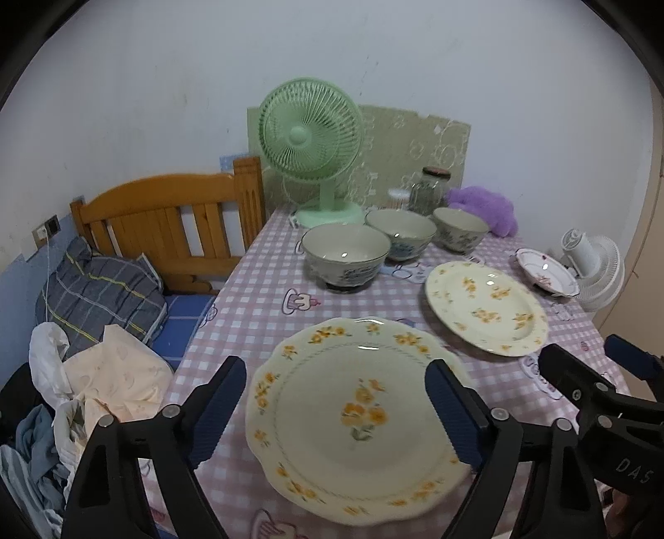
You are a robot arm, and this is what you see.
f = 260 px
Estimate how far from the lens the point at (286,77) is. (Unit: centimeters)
46.3 cm.

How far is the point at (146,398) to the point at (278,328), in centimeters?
37.2 cm.

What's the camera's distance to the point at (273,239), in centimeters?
50.4 cm.

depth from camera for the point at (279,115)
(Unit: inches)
14.6 in.

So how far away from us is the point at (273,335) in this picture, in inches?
12.1 in.

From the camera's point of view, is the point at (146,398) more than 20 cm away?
Yep.

